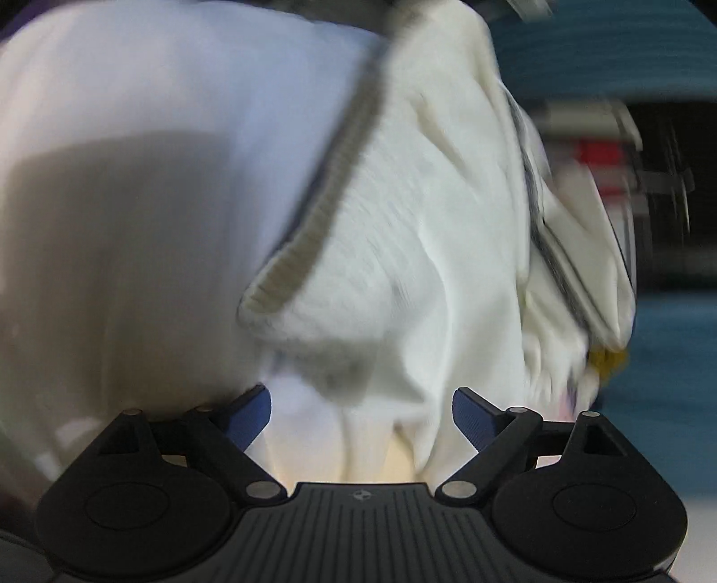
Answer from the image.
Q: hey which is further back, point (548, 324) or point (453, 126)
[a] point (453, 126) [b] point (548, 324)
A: b
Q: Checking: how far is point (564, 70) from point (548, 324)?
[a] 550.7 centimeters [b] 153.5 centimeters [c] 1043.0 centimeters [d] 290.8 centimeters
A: b
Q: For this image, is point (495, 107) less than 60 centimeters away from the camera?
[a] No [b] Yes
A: b
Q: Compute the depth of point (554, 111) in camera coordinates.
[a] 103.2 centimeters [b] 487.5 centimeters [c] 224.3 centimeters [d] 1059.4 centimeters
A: a
